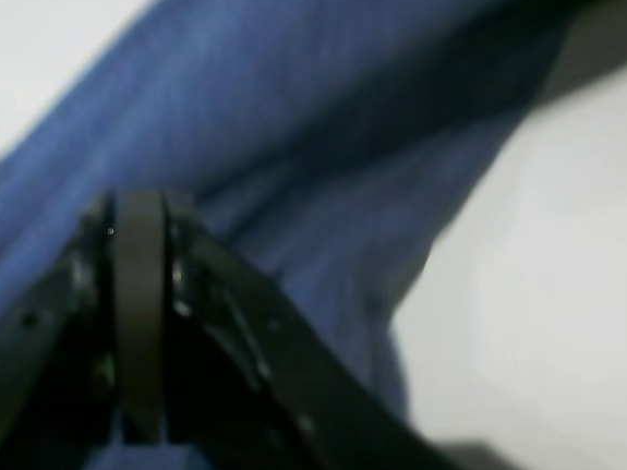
### Does the spot at (20,402) appear closer to the camera than the spot at (583,170) in this picture? (Y/N)
Y

### How far is the spot at (484,201) from where the picture was taken?
6.3 in from the camera.

### how far is the spot at (20,402) from the spot at (583,170) in real life
Close to 5.3 in.

### Find the distance between the spot at (287,101) and the camera.
Looks like 5.9 in.

